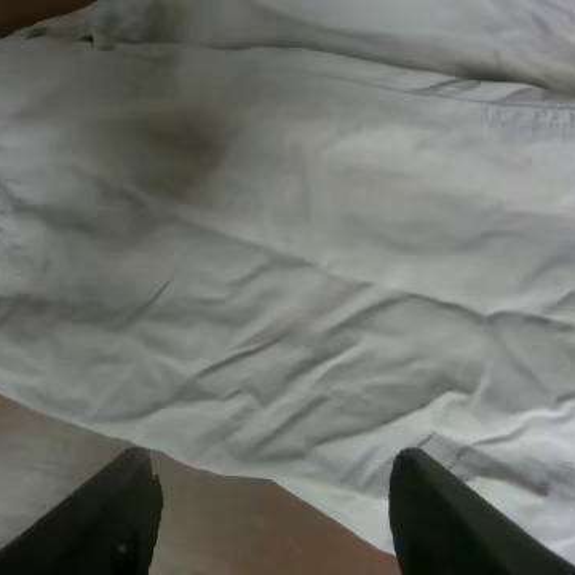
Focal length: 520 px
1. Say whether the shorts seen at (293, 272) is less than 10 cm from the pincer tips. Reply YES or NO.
NO
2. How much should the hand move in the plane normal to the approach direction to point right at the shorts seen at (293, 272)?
right 1.1 cm / down 4.8 cm
